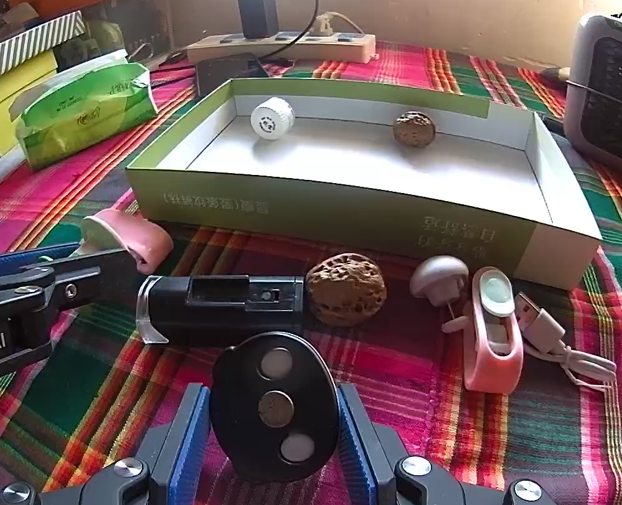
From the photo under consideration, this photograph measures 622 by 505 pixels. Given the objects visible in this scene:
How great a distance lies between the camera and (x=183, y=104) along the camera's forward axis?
34.6 cm

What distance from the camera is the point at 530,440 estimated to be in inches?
4.40

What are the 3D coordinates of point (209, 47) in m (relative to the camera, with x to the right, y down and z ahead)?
(-0.130, -0.288, 0.464)

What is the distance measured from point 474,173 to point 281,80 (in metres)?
0.157

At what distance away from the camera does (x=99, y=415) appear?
12.3 cm

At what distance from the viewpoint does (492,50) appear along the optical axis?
1.639ft

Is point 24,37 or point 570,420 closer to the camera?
point 570,420

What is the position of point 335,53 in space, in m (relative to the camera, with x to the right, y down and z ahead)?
(0.036, -0.246, 0.426)

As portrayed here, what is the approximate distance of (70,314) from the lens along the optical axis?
0.160m

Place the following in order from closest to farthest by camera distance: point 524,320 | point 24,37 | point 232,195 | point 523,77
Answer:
point 524,320
point 232,195
point 24,37
point 523,77

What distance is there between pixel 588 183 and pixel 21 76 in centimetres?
59.1

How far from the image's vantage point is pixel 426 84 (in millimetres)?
370

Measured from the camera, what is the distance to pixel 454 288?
0.144 metres

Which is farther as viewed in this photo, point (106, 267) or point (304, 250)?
point (304, 250)

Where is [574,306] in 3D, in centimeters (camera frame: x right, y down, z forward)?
(12.9, 2.1, 15.3)

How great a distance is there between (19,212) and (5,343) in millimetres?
239

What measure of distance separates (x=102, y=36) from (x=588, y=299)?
2.116ft

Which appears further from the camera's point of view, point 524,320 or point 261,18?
point 261,18

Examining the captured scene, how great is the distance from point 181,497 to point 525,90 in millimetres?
510

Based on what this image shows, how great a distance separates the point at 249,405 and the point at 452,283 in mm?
90

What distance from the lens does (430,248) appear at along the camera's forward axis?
168 millimetres

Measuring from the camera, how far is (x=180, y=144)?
0.233 m

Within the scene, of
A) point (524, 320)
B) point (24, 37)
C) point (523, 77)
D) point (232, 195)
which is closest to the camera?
point (524, 320)
